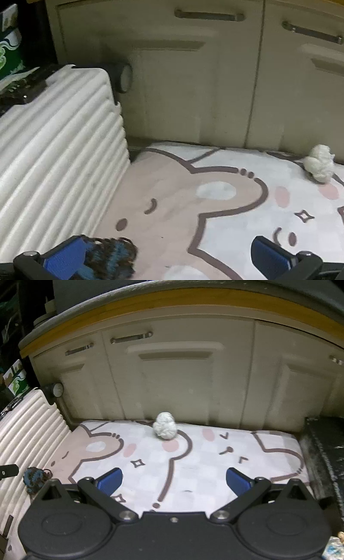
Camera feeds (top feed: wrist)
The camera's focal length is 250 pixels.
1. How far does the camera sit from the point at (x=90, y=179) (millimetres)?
335
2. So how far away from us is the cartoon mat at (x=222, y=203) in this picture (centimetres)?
37.5
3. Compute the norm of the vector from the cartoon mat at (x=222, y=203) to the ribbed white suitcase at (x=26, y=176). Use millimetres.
276
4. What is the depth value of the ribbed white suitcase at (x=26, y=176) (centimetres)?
21.1
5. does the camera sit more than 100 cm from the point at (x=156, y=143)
no
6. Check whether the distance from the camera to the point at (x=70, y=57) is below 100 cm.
yes
